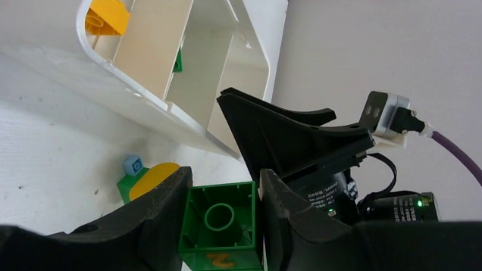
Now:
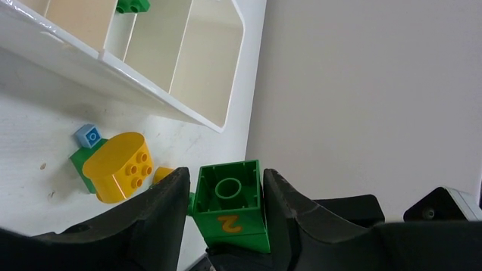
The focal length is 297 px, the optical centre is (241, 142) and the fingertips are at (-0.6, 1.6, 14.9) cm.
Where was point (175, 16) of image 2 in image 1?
[214, 62]
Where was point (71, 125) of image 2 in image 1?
[120, 155]
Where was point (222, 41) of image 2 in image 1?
[250, 80]
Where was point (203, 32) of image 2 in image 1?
[233, 72]
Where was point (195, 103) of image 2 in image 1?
[224, 135]
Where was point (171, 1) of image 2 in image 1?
[211, 49]
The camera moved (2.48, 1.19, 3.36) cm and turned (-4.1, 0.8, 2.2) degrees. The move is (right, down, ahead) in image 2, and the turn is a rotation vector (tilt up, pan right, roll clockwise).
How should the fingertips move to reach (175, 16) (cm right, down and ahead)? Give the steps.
Same point in image 1: (214, 62)
Lens distortion: small
With the camera's turn undone = (214, 62) rotated by (4.1, -0.8, -2.2) degrees = (206, 40)
Parallax in x = 206 - 175 = 31 px
Pixels from centre = 206 - 241 = -35 px
Depth = (focal length * move right - pixels from centre * move ahead) / parallax = (297 * 2.48 - (-35) * 3.36) / 31 = (736.56 - (-117.6)) / 31 = 854.16 / 31 = 27.6 cm
Right of the camera = (x - centre x) * depth / focal length = (175 - 241) * 27.6 / 297 = -6.1 cm
Down from the camera = (y - centre y) * depth / focal length = (16 - 142) * 27.6 / 297 = -11.7 cm
From the fingertips = (right, down, depth) - fingertips = (-6.1, -11.7, 27.6) - (-0.6, 1.6, 14.9) = (-5.5, -13.3, 12.7) cm
If I closed now, would that point be between the fingertips? no
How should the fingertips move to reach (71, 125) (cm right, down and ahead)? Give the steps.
Same point in image 1: (120, 155)
Lens distortion: small
With the camera's turn undone = (120, 155) rotated by (4.1, -0.8, -2.2) degrees = (115, 138)
Parallax in x = 115 - 71 = 44 px
Pixels from centre = 115 - 241 = -126 px
Depth = (focal length * move right - pixels from centre * move ahead) / parallax = (297 * 2.48 - (-126) * 3.36) / 44 = (736.56 - (-423.36)) / 44 = 1159.92 / 44 = 26.4 cm
Right of the camera ≈ -15.3 cm
Down from the camera ≈ -1.5 cm
From the fingertips = (right, down, depth) - fingertips = (-15.3, -1.5, 26.4) - (-0.6, 1.6, 14.9) = (-14.7, -3.1, 11.5) cm
If I closed now, would that point be between the fingertips? no
